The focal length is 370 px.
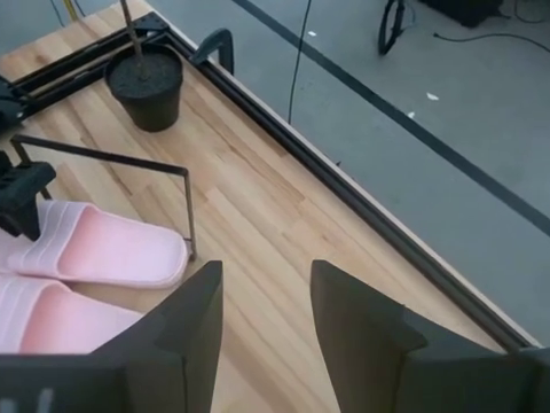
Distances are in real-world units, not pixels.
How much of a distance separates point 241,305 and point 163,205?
190 millimetres

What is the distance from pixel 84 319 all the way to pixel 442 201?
1.55 metres

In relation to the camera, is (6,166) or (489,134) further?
(489,134)

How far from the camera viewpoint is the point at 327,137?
1757mm

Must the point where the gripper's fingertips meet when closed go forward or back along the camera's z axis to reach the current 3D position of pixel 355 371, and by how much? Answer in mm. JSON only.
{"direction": "back", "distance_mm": 31}

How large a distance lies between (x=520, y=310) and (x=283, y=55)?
156.1 centimetres

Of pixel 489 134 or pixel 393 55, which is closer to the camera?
pixel 489 134

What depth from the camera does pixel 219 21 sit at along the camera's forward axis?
2126 millimetres

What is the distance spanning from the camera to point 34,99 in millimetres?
616

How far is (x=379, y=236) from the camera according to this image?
1.837ft

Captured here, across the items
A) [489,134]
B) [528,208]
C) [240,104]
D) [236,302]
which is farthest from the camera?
[489,134]

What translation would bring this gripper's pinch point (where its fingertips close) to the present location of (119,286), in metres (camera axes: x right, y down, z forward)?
(-0.183, 0.075, 0.314)

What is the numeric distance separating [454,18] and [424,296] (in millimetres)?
2222

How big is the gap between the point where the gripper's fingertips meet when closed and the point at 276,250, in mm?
426

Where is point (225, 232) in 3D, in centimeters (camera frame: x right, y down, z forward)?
(-7.4, 3.8, 54.1)

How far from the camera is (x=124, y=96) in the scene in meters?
0.53

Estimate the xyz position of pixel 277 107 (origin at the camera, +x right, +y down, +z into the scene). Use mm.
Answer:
(10, -480, 1824)

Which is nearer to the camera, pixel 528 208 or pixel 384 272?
pixel 384 272

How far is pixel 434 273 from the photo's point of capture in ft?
1.73

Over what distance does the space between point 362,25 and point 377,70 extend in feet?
1.18

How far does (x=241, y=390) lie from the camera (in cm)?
44.2

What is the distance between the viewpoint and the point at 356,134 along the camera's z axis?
1.78m

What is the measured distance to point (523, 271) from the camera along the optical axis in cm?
150.6

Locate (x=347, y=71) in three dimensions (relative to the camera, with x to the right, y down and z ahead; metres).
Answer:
(0.371, -0.696, 1.978)

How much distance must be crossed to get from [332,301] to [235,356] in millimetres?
410

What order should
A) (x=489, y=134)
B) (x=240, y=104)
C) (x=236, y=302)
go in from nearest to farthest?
(x=236, y=302) → (x=240, y=104) → (x=489, y=134)

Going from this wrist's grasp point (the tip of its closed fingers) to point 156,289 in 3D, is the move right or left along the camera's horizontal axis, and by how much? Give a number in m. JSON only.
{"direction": "left", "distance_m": 0.144}
